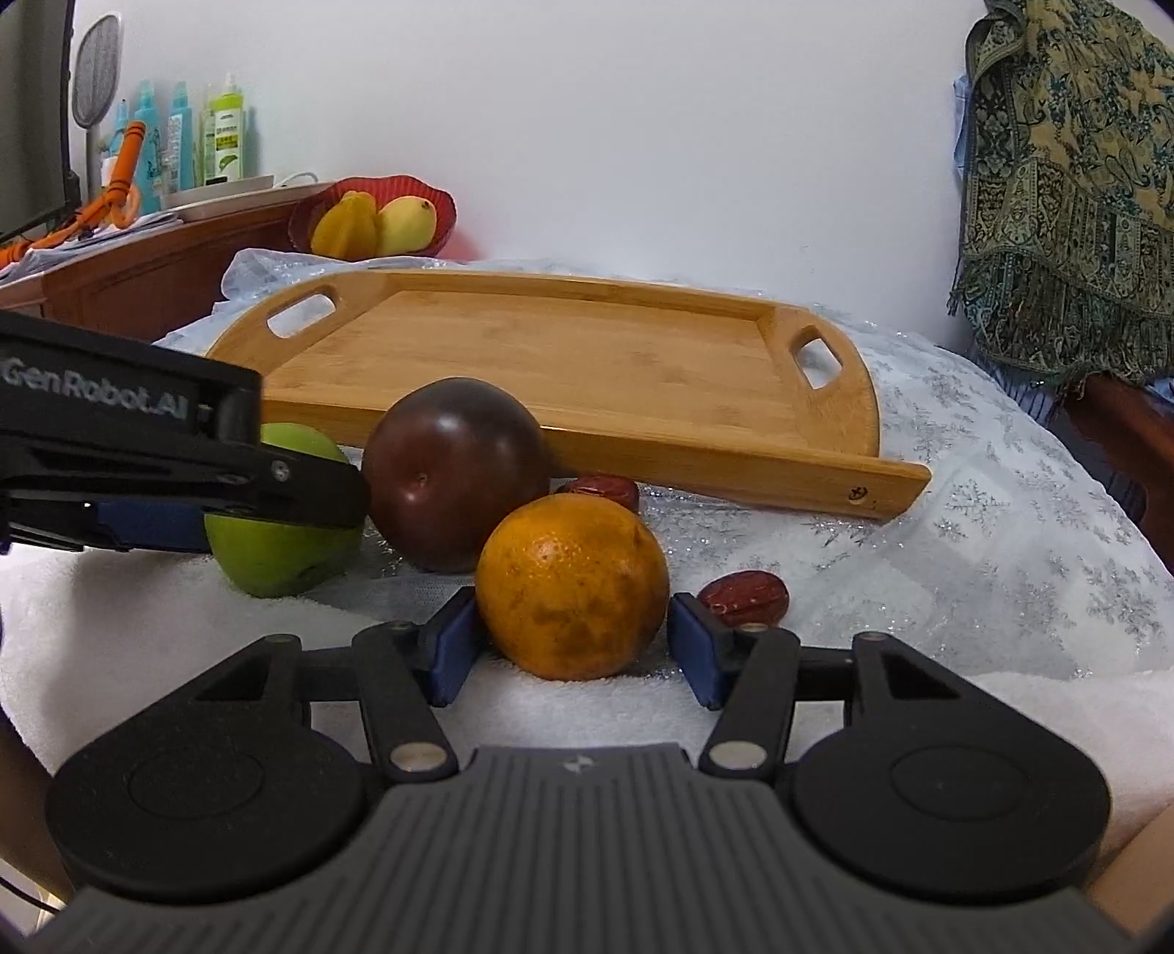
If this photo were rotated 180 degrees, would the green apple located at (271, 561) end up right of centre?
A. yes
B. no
A
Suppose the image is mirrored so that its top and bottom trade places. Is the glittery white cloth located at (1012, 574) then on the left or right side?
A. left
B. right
B
